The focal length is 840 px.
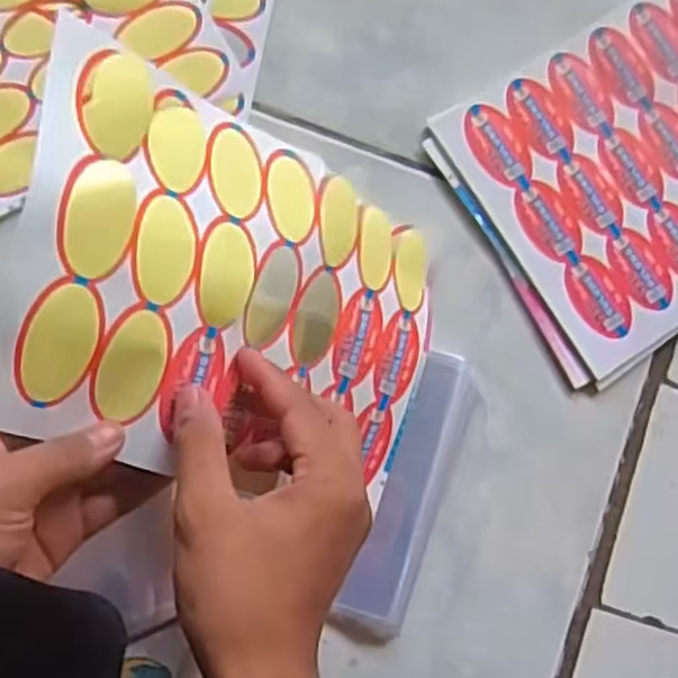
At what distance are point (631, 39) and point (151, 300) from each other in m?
0.34

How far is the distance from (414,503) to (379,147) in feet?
0.68

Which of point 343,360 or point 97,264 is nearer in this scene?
point 97,264

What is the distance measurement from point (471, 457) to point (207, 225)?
0.20 metres

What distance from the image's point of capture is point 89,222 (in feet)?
1.09

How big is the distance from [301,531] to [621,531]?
0.24 meters

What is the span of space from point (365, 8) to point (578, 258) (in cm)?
19.3

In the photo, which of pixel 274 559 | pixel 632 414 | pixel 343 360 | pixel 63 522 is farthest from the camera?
pixel 632 414

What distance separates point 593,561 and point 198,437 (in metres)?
0.25

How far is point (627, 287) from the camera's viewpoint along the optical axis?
0.49m

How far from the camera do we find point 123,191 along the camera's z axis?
1.115 ft

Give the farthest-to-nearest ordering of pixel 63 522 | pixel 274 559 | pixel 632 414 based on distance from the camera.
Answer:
pixel 632 414 → pixel 63 522 → pixel 274 559

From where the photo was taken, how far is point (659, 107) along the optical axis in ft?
1.68

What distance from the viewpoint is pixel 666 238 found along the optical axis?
497 millimetres

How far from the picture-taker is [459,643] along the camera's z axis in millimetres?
452

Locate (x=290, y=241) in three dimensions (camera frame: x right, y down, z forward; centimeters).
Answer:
(-2.2, -4.4, 39.8)

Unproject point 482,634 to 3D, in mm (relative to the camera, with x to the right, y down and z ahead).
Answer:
(82, 168, 454)

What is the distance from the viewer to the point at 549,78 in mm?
512

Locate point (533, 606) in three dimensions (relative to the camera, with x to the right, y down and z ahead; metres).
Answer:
(0.111, 0.153, 0.458)

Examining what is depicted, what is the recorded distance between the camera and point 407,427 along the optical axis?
461 mm

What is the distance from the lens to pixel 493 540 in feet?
1.52

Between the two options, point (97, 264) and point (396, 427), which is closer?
point (97, 264)

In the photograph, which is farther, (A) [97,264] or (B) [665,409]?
(B) [665,409]
